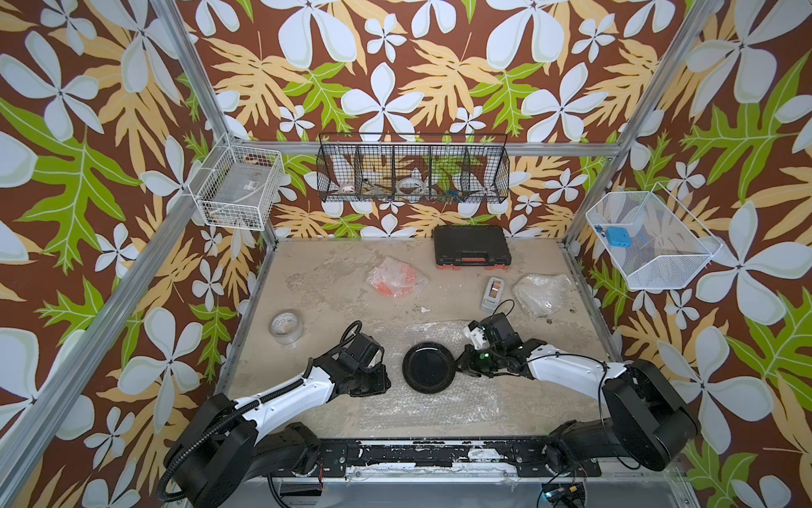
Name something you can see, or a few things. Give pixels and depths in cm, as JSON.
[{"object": "orange plastic plate", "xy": [396, 280], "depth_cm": 103.8}, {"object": "clear bubble wrap sheet", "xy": [392, 277], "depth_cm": 105.3}, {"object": "grey tape dispenser", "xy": [492, 294], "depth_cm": 102.0}, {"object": "black wire basket", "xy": [358, 167], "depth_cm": 98.1}, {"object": "black tool case", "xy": [456, 246], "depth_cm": 117.6}, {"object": "blue small object", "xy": [617, 236], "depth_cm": 87.2}]
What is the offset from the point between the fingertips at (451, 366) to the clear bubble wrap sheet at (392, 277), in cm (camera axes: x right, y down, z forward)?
-17.1, -24.7, 18.3
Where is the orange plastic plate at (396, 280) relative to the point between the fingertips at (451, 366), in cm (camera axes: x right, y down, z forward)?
-15.8, -23.6, 16.8
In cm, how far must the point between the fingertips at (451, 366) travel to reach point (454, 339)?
9.9
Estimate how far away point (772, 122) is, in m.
0.565
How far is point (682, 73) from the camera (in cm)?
76.6
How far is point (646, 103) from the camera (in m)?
0.841
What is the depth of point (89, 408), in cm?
53.2
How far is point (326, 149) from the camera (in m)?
0.930
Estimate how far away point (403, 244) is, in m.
1.221
